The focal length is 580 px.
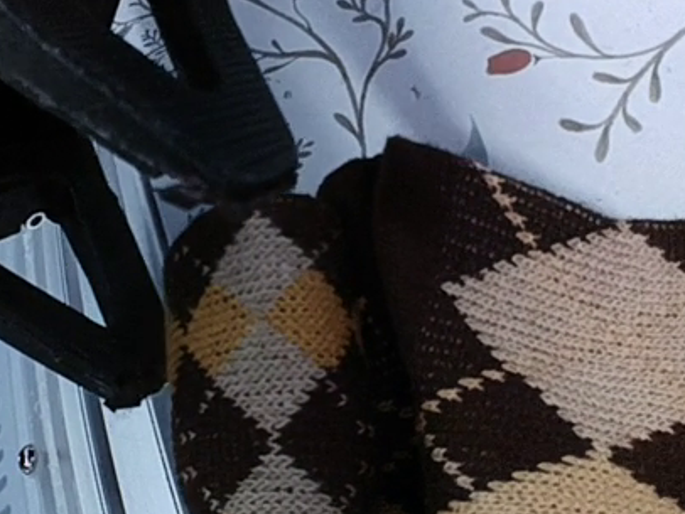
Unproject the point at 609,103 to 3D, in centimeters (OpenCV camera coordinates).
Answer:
(5.3, -3.0, 10.2)

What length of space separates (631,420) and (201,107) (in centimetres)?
7.1

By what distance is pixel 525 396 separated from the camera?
0.08m

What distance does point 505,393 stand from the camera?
7.9 cm

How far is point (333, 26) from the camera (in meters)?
0.15

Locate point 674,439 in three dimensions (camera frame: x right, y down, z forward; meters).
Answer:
(0.046, 0.024, 0.068)

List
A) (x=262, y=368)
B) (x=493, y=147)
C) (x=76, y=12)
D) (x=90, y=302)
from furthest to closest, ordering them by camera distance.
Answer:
(x=90, y=302) > (x=493, y=147) > (x=262, y=368) > (x=76, y=12)

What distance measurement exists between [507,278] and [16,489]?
6.95 inches

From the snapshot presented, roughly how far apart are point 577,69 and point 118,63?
3.54 inches

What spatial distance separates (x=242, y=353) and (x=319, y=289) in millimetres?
15

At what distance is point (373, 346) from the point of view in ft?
0.31

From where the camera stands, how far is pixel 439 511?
7.4 cm

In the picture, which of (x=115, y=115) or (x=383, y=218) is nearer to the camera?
(x=115, y=115)

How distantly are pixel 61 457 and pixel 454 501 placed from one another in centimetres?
13.5

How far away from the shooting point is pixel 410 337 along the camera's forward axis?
0.09 m

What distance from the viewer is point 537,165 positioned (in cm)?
10.8

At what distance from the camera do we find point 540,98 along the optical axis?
0.366 feet

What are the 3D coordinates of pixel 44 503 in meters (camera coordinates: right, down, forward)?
(-0.093, 0.079, 0.154)

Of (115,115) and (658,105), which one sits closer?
(115,115)

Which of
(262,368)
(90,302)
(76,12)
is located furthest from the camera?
(90,302)

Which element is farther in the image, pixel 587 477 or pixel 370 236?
pixel 370 236

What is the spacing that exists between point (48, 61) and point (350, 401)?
2.44 inches

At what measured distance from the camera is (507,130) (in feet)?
0.37
